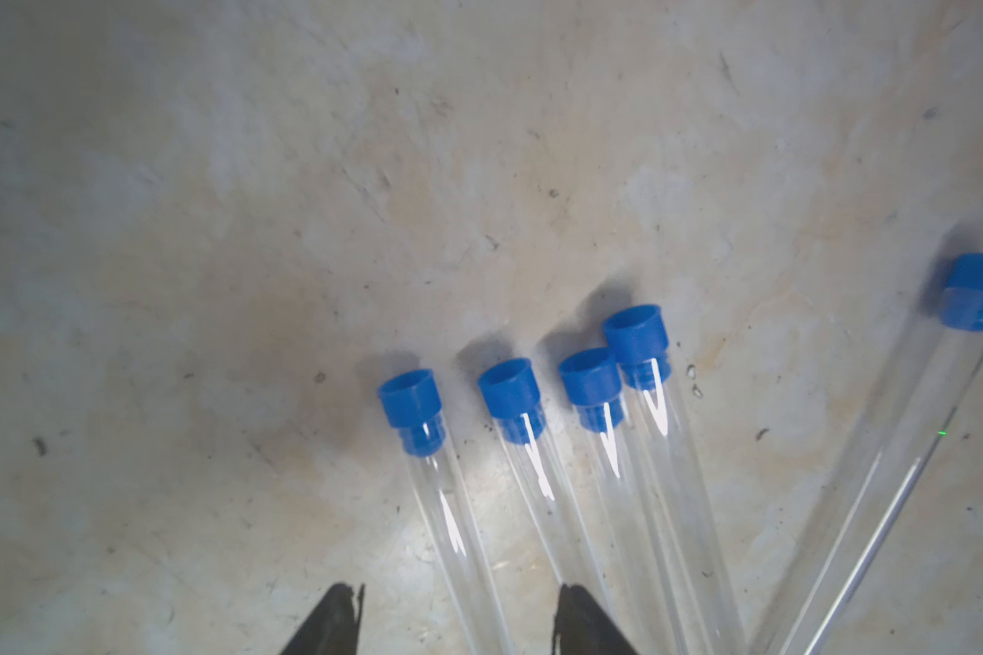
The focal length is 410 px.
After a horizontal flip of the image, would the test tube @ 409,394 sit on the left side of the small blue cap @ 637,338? No.
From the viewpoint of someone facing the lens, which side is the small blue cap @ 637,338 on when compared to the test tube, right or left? Left.
